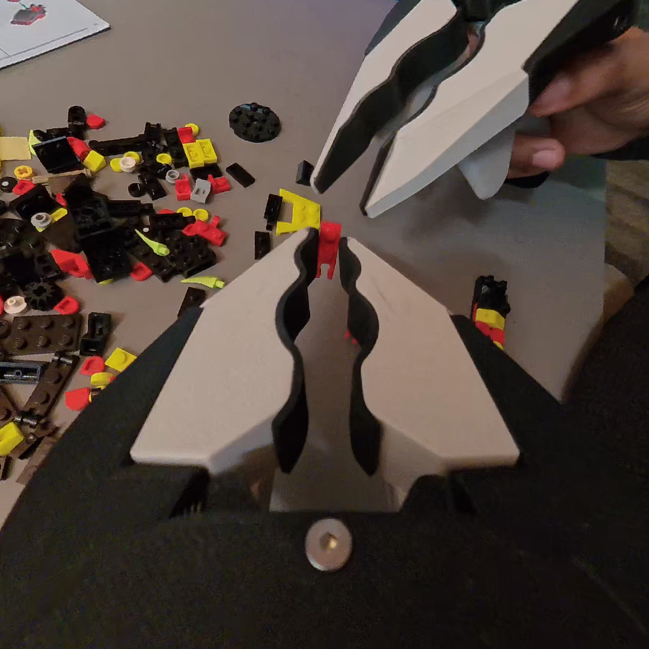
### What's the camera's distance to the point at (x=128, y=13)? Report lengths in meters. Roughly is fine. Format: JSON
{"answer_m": 0.26}

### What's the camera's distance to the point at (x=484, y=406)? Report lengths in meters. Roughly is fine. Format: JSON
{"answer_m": 0.07}

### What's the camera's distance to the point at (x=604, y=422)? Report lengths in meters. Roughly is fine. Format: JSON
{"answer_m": 0.19}

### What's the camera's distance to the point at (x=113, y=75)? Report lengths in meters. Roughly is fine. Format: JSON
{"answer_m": 0.23}

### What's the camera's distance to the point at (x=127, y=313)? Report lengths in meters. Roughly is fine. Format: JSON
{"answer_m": 0.18}

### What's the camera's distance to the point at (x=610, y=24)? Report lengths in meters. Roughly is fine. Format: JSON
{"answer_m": 0.11}

